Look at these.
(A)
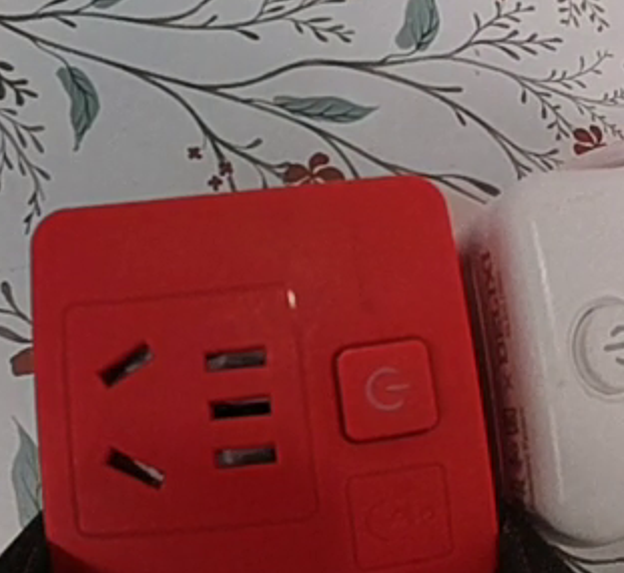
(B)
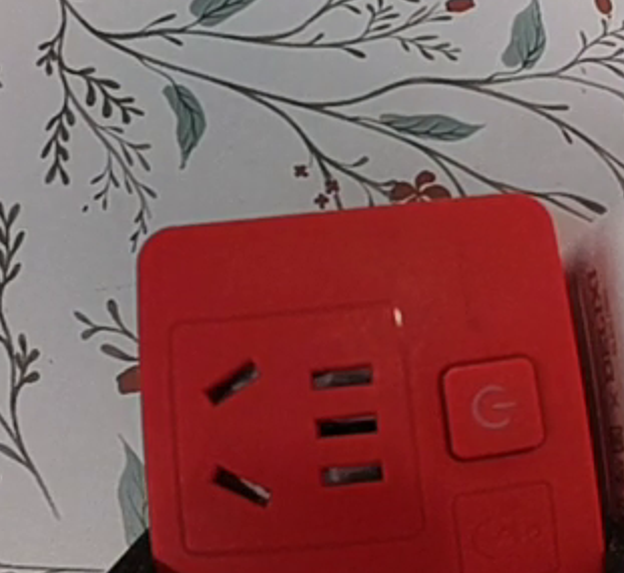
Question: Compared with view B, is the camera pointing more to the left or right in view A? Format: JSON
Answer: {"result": "right"}

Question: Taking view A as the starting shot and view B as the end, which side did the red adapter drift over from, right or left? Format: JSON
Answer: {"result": "left"}

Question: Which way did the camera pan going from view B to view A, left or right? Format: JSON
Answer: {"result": "right"}

